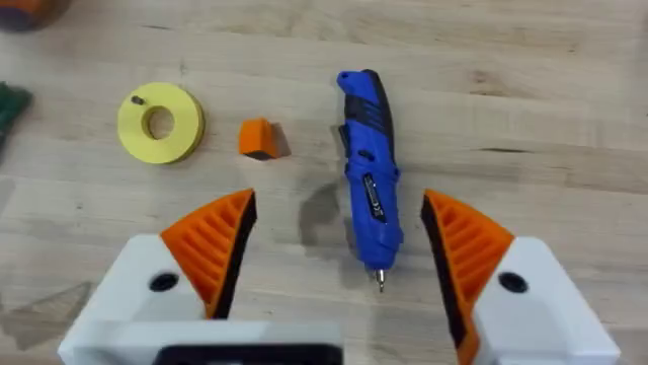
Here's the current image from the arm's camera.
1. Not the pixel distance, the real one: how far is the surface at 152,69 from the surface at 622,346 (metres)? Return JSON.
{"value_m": 0.600}
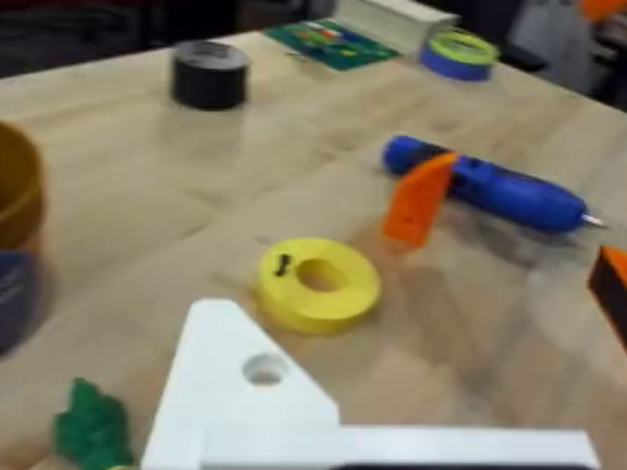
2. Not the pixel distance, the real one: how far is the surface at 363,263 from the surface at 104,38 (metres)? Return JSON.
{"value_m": 3.295}
